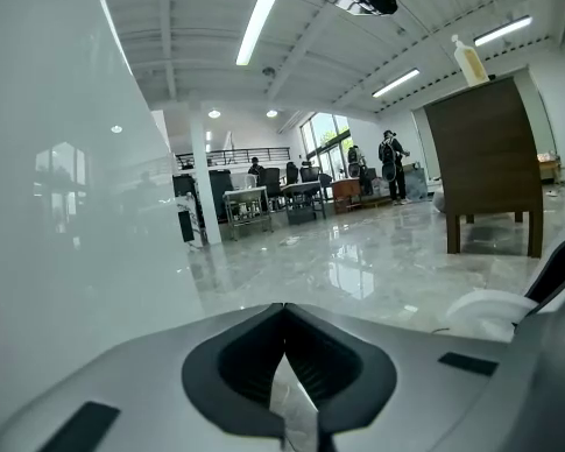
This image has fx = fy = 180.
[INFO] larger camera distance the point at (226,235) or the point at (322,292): point at (226,235)
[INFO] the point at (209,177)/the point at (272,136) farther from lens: point at (272,136)
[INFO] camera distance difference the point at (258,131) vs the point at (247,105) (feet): 6.9
